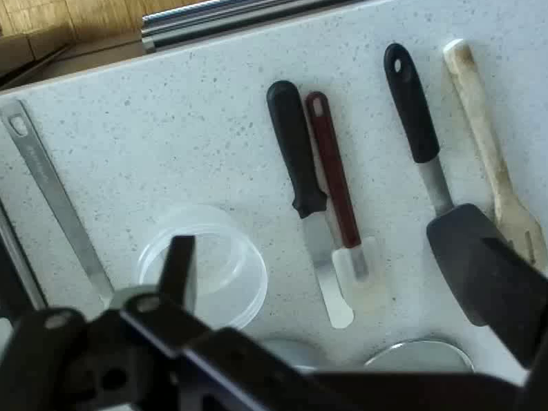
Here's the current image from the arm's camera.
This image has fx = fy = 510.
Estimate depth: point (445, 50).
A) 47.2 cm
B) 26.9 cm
A)
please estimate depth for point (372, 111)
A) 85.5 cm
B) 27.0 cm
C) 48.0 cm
C)
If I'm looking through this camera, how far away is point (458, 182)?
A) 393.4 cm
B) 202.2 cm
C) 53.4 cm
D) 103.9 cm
C)
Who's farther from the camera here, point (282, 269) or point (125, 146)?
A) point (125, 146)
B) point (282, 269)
B)
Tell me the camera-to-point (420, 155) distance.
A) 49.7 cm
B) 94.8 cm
A)
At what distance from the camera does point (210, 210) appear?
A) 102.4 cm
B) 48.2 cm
B)
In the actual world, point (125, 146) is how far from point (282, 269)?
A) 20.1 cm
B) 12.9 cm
A)
